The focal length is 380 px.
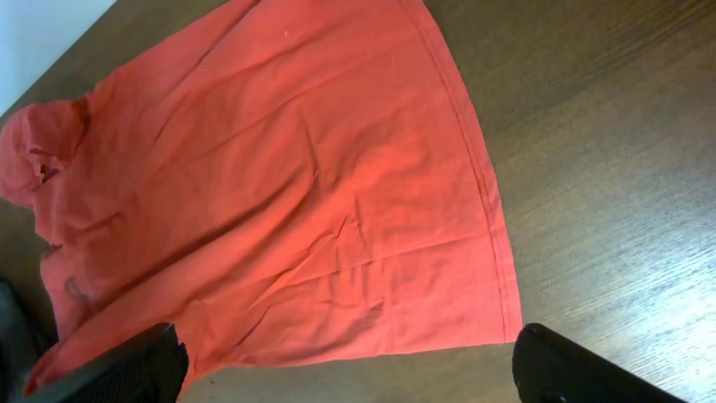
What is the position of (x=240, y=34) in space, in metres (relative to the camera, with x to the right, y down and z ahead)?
(-0.138, -0.195, 0.444)

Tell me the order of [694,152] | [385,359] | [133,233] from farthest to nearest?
[133,233] > [385,359] > [694,152]

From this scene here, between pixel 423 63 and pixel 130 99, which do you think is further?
pixel 130 99

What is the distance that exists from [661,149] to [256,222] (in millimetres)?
415

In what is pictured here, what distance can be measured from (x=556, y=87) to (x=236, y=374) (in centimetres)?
49.4

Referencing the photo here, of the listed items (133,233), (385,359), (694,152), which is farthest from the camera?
(133,233)

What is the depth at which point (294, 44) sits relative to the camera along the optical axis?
16.95 inches

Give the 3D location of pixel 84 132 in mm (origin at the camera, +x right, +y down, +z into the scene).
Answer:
(-373, -94, 506)

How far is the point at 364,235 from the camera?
425 mm

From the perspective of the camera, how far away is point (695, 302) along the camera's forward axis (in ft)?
1.184

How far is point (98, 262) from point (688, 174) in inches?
26.88

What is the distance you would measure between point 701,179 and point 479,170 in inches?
7.55

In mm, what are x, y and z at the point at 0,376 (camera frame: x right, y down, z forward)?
(-483, 237, 499)

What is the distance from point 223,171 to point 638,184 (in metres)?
0.442

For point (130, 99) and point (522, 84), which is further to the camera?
point (130, 99)

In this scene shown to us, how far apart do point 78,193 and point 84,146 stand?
66mm

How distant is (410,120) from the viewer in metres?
0.408

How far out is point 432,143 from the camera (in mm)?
404

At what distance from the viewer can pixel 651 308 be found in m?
0.369

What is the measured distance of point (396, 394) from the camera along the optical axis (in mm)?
435

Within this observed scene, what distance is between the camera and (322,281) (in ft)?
1.434

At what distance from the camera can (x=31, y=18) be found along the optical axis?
459 mm
